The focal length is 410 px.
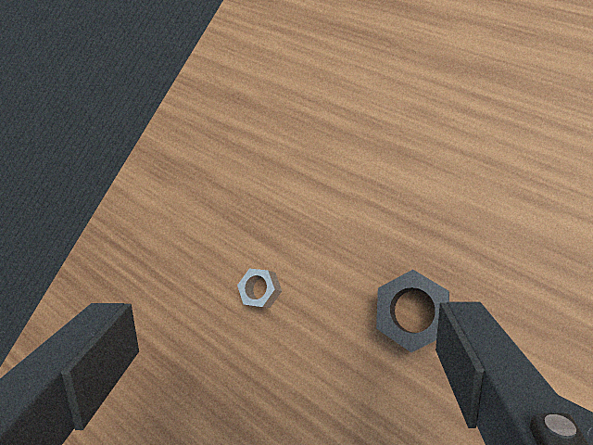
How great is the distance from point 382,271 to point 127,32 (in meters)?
1.78

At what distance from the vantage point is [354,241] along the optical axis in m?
0.22

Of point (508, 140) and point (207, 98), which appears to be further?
point (207, 98)

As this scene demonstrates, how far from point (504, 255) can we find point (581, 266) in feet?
0.11

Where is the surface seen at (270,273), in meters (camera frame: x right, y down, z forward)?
(-0.013, 0.027, 0.221)

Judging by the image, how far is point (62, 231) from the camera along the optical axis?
152.1cm

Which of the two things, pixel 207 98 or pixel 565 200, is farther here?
pixel 207 98

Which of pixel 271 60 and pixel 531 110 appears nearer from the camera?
pixel 531 110

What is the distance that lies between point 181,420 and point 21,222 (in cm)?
167.4

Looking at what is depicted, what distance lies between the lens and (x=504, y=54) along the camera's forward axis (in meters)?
0.21

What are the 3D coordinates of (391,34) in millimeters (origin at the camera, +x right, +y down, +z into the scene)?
(57, -111, 239)

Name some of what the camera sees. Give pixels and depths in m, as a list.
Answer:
- nut (389, 305): 0.186 m

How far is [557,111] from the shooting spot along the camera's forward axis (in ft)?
0.64

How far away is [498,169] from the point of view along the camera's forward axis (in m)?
0.20

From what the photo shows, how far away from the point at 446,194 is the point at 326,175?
66 mm

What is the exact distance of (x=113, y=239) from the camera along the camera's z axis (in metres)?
0.28

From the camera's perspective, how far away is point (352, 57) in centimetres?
24.5

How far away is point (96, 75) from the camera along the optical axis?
165.8 cm
